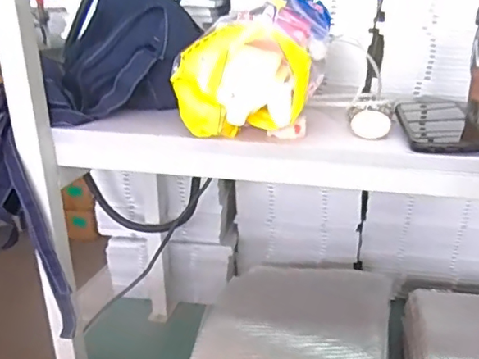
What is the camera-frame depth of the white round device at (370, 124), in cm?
63.3
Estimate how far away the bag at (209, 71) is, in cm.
59.1
